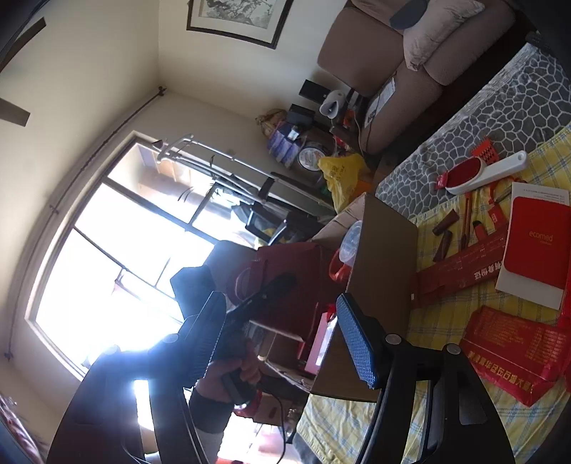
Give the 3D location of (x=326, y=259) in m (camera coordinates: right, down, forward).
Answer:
(0.124, 0.064, 0.580)

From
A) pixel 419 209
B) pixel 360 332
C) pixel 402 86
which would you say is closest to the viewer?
pixel 360 332

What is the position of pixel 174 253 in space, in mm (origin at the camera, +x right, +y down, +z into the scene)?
(-899, 149, 1701)

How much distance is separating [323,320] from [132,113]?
8.908ft

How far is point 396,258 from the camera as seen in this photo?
33.7 centimetres

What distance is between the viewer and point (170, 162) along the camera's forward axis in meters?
2.21

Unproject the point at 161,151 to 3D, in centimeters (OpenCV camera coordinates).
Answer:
(-77.2, -54.6, 120.2)

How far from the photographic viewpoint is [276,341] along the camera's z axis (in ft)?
1.53

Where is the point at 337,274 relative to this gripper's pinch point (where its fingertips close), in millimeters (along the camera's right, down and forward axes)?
(122, 49, 335)

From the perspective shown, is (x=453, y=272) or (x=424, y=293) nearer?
(x=453, y=272)

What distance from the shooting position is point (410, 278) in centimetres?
33.5

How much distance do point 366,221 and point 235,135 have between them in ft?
6.67

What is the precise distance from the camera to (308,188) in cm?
149.4

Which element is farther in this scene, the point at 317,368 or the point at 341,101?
the point at 341,101

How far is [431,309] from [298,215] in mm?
899

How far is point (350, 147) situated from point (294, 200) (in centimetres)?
81.4

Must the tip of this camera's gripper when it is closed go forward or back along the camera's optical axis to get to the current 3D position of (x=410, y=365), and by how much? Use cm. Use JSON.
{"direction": "back", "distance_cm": 7.2}

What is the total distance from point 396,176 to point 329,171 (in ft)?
1.87

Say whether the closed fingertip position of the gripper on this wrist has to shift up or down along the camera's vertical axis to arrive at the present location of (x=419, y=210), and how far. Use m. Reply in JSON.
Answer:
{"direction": "up", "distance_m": 0.092}

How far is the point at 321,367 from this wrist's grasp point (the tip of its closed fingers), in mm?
176

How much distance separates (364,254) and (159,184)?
8.940 ft

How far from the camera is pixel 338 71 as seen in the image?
1.25 m

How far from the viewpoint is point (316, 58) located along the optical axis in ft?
4.36

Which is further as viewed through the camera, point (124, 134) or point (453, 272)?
point (124, 134)

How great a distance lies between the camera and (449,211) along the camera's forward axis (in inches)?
12.31

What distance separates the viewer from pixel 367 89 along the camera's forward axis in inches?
47.90

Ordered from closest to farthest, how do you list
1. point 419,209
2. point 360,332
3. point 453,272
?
1. point 360,332
2. point 453,272
3. point 419,209
